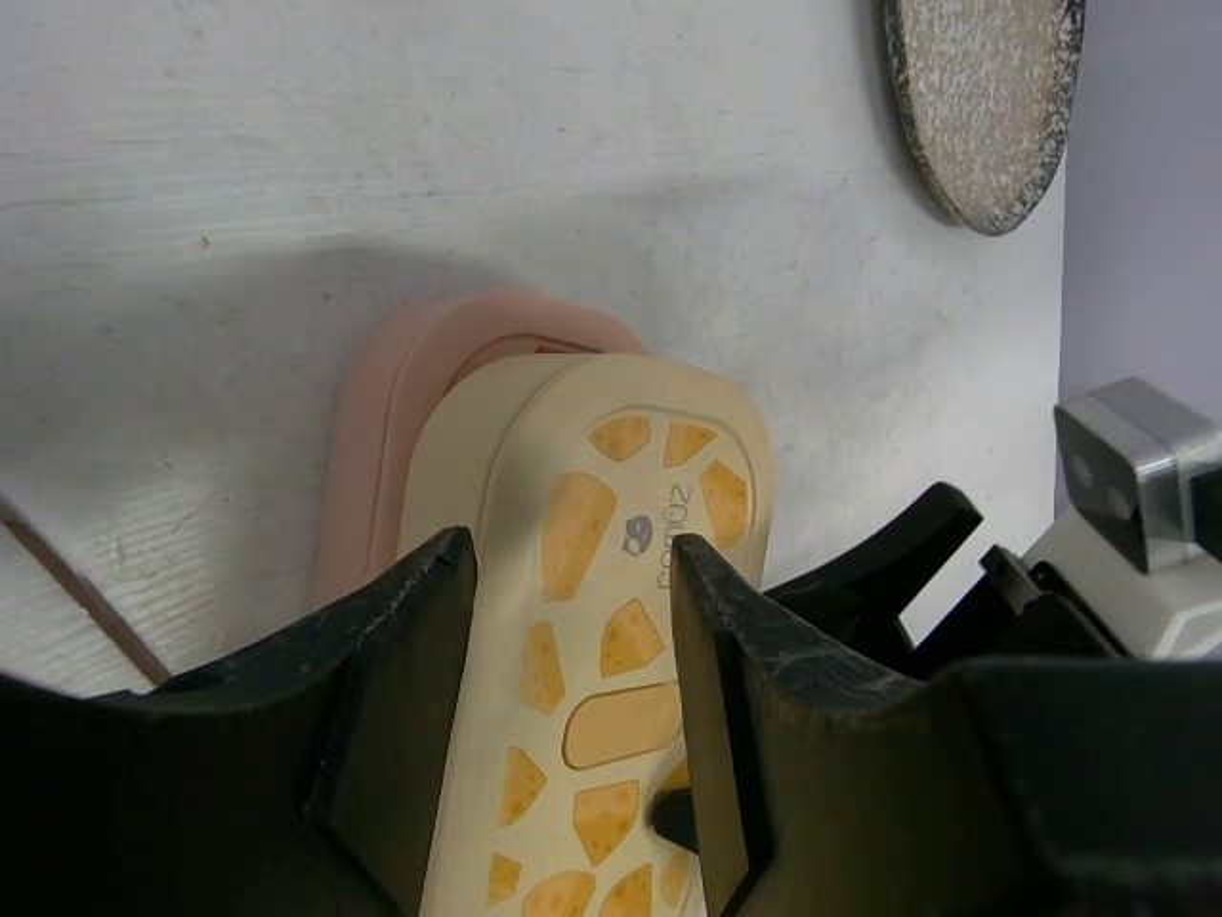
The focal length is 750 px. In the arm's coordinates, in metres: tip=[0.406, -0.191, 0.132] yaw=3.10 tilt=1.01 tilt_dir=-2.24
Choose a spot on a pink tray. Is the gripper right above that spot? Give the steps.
Pink tray: pixel (384, 440)
Where the gripper would land: (505, 532)
Offset right in the picture ≈ -0.002 m
Offset up in the picture ≈ 0.017 m
Picture right, in the arm's axes = (cos(yaw), sin(yaw)) = (cos(3.10), sin(3.10)) = (-0.999, 0.042)
Picture up, in the arm's axes = (-sin(yaw), cos(yaw)) = (-0.042, -0.999)
Move = offset right * picture right + offset up * picture up = -0.002 * (-0.999, 0.042) + 0.017 * (-0.042, -0.999) = (0.001, -0.017) m
Goal = tip + move = (0.406, -0.191) + (0.001, -0.017) = (0.407, -0.208) m
Distance to move = sqrt(0.001^2 + (-0.017)^2) = 0.017 m
Lined up (within 0.02 m)? 0.017 < 0.02, so yes
